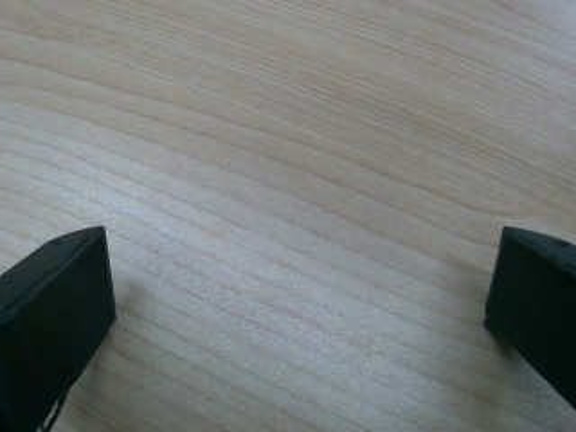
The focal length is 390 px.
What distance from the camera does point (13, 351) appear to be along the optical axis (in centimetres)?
5.4

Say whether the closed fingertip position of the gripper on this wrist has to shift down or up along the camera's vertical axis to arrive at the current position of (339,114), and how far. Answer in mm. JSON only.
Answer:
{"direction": "up", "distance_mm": 39}

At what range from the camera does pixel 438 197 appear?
0.114 metres

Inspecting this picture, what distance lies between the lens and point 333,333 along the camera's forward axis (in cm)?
9.6

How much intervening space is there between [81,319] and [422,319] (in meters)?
0.077

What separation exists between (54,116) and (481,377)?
0.464 feet

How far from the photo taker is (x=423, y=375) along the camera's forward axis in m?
0.093

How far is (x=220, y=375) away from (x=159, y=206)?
48 mm

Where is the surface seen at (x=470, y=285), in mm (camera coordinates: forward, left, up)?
(103, -47, -18)

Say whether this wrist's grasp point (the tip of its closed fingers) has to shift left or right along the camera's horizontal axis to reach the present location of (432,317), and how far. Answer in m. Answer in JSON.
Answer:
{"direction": "right", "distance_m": 0.033}

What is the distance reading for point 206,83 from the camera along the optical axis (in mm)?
129

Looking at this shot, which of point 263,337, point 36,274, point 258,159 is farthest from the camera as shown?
point 258,159

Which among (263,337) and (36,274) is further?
(263,337)

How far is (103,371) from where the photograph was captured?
0.090m

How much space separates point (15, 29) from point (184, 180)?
0.310ft

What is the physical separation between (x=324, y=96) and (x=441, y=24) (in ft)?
0.189

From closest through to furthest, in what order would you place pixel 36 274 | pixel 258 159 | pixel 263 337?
pixel 36 274, pixel 263 337, pixel 258 159

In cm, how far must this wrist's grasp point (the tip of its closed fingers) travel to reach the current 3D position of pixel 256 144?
3.1

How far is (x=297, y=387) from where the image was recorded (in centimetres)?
9.0

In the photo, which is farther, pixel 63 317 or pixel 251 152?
pixel 251 152

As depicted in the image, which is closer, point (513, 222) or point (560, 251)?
point (560, 251)

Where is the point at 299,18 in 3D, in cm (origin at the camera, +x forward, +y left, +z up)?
(14.6, -0.4, 7.3)

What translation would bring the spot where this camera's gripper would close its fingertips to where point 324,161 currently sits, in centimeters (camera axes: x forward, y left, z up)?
(0.5, -0.9, 2.3)

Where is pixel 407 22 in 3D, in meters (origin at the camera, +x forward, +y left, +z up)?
(0.147, -0.044, 0.072)

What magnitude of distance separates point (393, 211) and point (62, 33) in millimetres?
132

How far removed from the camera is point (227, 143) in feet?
0.390

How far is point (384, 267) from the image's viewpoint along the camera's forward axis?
0.341ft
